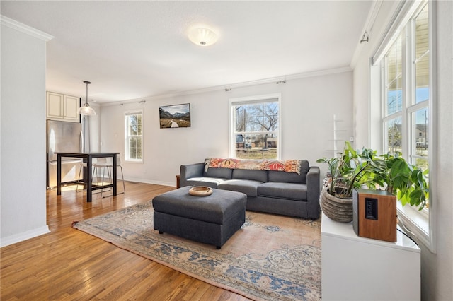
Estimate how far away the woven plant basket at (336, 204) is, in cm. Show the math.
Edge pixels: (323, 188), (351, 222)
True size: about 28.8 cm
Size in the image = sqrt((351 - 323)^2 + (222 - 188)^2) = 44 px
Focal length: about 200 px
Distance from the camera = focal length * true size / size in the image = 200 * 28.8 / 44 = 130.9 cm
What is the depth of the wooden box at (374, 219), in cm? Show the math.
Edge pixels: (374, 190), (374, 239)
True size: about 26.6 cm
Size in the image = 239 - 190 = 49 px
Distance from the camera = focal length * true size / size in the image = 200 * 26.6 / 49 = 108.6 cm
